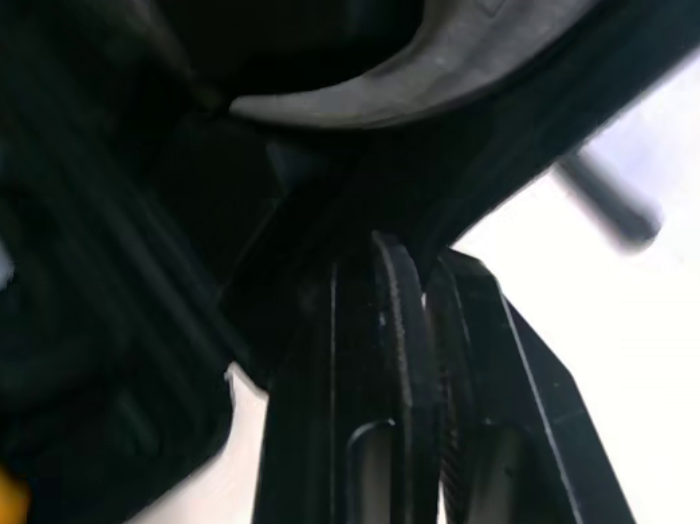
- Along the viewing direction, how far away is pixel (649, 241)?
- Maybe 404 mm.
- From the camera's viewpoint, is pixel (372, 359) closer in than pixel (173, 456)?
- yes
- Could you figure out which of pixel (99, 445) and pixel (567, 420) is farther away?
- It's pixel (99, 445).
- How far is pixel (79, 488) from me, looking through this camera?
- Close to 119 mm.
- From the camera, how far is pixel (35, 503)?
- Somewhere near 111 mm.
